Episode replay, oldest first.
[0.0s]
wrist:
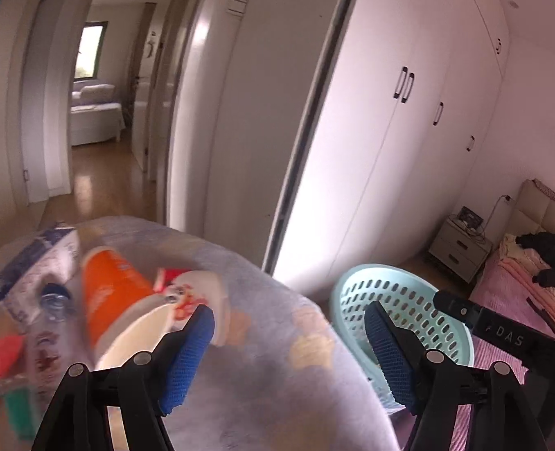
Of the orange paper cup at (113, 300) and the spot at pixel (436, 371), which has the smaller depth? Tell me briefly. the spot at pixel (436, 371)
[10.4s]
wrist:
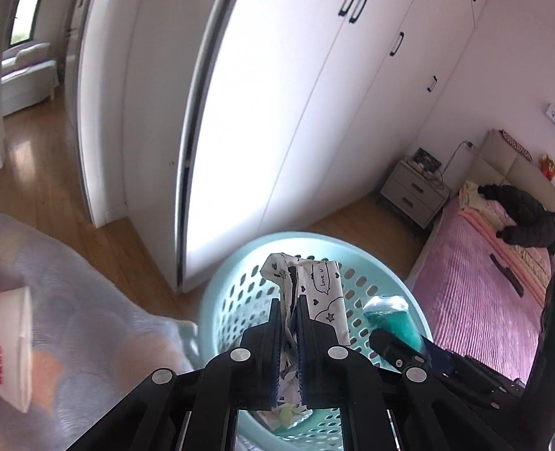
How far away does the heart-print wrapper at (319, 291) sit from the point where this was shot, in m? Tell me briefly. Its depth is about 0.15 meters.
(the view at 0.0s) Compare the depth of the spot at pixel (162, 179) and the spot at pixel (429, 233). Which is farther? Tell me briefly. The more distant is the spot at pixel (429, 233).
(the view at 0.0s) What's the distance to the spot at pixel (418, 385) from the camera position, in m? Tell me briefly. Roughly 0.06 meters from the viewpoint.
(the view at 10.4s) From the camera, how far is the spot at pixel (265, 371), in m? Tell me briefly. Maybe 0.07 meters.
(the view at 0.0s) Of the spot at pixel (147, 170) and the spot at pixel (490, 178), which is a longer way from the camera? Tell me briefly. the spot at pixel (147, 170)
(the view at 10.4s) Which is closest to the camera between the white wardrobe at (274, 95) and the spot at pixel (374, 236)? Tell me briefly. The white wardrobe at (274, 95) is the nearer one.
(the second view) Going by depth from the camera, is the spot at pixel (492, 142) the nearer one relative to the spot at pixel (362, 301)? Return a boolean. false
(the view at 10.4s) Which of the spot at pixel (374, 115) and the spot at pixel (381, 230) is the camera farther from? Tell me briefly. The spot at pixel (381, 230) is the more distant one.
